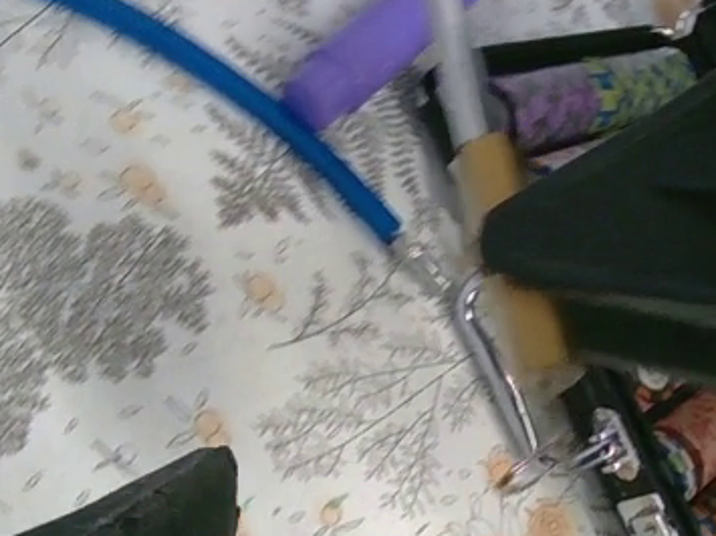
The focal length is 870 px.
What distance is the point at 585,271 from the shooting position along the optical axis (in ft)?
0.53

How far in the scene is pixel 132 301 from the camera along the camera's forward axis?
0.33m

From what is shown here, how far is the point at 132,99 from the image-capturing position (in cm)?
35.9

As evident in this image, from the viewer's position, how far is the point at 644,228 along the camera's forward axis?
161 millimetres

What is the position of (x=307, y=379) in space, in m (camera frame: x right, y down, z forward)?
(-0.019, 0.045, 0.350)

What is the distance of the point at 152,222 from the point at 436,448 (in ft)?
0.48

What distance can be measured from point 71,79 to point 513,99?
0.19m

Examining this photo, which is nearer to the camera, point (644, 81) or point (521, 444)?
point (521, 444)

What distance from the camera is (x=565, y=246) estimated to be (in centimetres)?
16.5

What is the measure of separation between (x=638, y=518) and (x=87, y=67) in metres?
0.30

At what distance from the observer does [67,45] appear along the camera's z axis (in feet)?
1.16

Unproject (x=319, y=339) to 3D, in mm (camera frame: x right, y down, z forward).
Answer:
(-14, 30, 360)

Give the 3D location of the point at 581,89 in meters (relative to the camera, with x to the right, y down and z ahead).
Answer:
(0.115, -0.091, 0.440)

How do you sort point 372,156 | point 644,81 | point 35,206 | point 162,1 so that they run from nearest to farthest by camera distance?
point 35,206, point 162,1, point 372,156, point 644,81

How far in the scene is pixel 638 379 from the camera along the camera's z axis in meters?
0.42

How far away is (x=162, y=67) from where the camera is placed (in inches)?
14.64

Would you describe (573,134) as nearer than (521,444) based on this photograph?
No

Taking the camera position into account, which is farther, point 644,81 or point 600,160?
point 644,81

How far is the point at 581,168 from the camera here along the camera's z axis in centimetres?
16.7

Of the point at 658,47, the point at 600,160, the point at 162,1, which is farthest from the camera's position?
the point at 658,47

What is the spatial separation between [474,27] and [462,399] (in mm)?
218

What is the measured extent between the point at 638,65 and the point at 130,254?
0.30m

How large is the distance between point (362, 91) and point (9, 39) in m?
0.14
